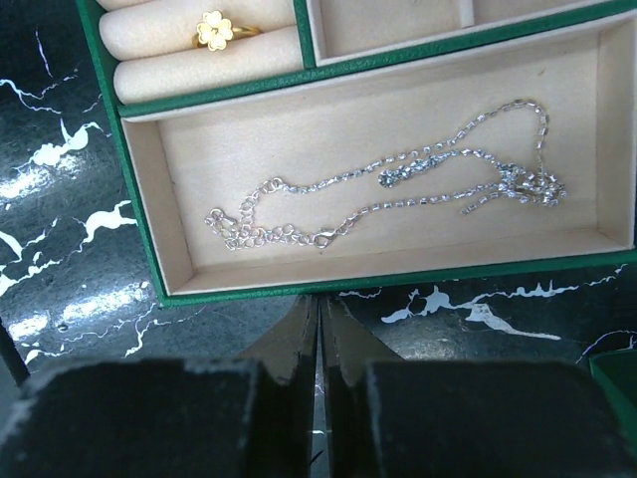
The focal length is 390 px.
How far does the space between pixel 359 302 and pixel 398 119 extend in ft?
0.225

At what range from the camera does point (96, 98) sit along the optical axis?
14.8 centimetres

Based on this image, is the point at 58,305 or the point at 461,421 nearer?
the point at 461,421

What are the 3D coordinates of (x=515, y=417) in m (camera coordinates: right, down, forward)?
(0.016, 0.014, 0.032)

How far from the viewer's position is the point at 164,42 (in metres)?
0.119

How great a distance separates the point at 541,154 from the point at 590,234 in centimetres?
3.0

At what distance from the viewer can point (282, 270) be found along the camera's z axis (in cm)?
14.1

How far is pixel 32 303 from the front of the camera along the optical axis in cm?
17.8

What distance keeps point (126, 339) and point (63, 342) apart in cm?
3.4

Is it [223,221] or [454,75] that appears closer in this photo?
[454,75]

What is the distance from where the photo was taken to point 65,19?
0.142 metres

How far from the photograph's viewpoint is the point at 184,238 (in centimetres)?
15.0

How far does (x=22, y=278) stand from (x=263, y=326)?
0.375 feet

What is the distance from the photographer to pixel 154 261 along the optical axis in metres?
0.135

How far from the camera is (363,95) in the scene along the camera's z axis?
12.6 cm

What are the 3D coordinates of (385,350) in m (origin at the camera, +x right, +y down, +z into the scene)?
(0.014, 0.024, 0.086)

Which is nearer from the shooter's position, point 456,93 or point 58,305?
point 456,93
